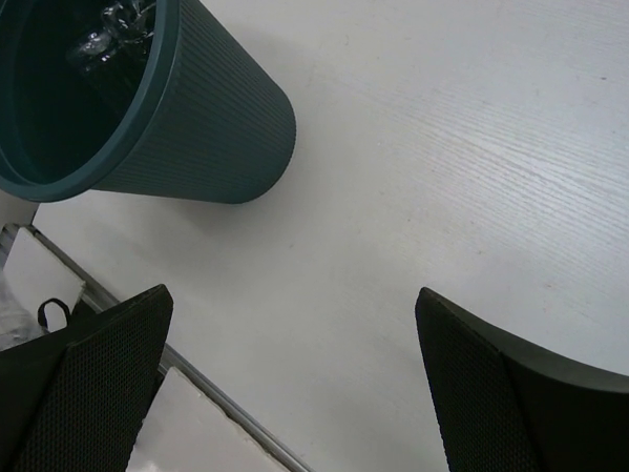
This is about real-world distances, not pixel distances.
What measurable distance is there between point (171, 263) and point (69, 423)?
1.618 feet

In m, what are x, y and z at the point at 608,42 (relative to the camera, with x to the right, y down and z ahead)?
(0.263, -0.173, 0.372)

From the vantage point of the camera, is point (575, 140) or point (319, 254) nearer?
point (575, 140)

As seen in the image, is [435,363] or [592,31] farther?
[592,31]

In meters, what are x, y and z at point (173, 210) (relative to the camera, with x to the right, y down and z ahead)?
(-0.193, -0.034, 0.562)

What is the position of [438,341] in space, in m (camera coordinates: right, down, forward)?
(0.037, 0.032, 0.123)

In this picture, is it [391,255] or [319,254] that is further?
[319,254]

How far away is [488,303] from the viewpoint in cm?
39.3

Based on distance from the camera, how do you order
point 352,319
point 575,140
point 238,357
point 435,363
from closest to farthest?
point 435,363
point 575,140
point 352,319
point 238,357

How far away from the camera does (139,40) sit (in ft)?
1.165

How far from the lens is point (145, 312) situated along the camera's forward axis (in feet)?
0.408

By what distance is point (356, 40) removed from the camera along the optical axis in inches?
18.57

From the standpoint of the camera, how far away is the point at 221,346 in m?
0.514

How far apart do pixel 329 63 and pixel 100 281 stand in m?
0.452

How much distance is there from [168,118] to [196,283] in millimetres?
295

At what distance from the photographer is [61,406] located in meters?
0.082

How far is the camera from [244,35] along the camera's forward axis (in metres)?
0.536

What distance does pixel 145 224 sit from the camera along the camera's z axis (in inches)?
22.91

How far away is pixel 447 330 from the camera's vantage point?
0.375 ft

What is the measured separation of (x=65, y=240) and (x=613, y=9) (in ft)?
2.466

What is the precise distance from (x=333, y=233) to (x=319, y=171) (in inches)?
2.93

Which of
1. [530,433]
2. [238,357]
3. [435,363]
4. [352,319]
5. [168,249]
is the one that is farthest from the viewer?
[168,249]

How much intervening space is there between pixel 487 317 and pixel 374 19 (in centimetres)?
34.3
